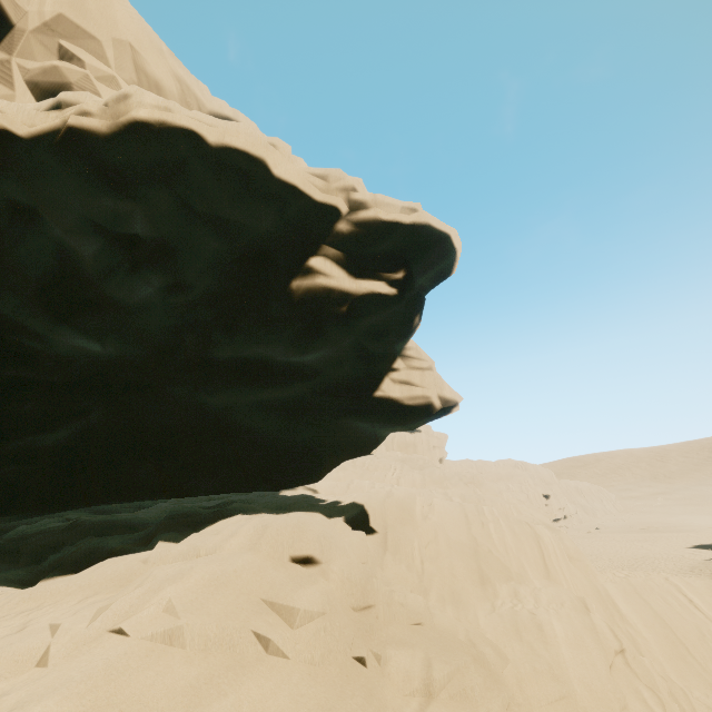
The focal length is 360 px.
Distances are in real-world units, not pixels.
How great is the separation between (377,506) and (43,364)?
10.2 m

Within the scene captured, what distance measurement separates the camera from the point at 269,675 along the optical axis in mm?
4125

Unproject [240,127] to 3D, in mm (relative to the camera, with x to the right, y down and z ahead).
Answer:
(-2407, -4779, 7441)

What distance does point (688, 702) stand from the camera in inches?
349

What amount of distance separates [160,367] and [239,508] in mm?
5562

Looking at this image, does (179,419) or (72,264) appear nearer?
(72,264)

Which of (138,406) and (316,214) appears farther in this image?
(138,406)

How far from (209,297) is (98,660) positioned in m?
6.91

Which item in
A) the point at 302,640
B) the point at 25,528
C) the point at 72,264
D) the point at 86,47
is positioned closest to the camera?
the point at 302,640

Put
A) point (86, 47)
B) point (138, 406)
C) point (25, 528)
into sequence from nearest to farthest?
point (138, 406), point (25, 528), point (86, 47)

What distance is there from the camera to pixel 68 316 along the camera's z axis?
808 cm

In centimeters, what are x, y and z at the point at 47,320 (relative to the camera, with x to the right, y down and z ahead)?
(-705, -80, 812)

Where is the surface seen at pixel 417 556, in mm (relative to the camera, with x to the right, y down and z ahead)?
(1944, 6324, 11211)

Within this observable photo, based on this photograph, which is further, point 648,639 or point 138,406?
point 648,639

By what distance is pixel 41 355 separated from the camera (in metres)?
8.65

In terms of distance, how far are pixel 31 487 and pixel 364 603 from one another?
9066mm

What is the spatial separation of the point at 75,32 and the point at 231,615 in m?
26.5

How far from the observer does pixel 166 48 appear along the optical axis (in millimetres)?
22172

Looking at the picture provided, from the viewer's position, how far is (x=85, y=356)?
9172 mm

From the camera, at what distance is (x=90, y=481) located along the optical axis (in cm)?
967

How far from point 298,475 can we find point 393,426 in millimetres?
3578

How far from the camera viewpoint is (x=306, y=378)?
987cm

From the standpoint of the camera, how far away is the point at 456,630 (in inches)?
302
